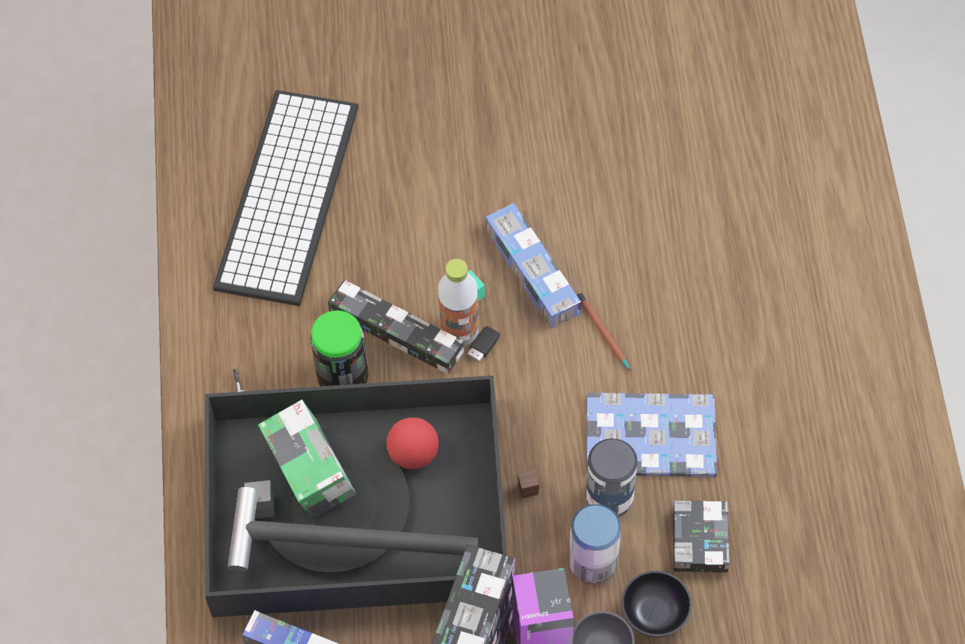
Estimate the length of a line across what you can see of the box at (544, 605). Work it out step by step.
Real size ~ 7.3 cm
Opposite edges: (512, 605), (571, 605)
Apparent size = 571 - 512 = 59 px
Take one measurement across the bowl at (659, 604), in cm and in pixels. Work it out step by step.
Real size ~ 9.3 cm
Opposite edges: (621, 604), (691, 604)
Apparent size = 691 - 621 = 70 px
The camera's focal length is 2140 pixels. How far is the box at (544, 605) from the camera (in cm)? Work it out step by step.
Distance = focal length * real size / apparent size = 2140 * 7.3 / 59 = 264.8 cm
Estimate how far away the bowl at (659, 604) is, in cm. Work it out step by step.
Distance = focal length * real size / apparent size = 2140 * 9.3 / 70 = 284.3 cm
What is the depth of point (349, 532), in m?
2.853
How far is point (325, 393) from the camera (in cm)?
297.2
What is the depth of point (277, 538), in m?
2.858
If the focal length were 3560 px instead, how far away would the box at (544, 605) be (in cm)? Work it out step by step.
Distance = focal length * real size / apparent size = 3560 * 7.3 / 59 = 440.5 cm
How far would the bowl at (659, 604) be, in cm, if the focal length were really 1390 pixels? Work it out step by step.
Distance = focal length * real size / apparent size = 1390 * 9.3 / 70 = 184.7 cm
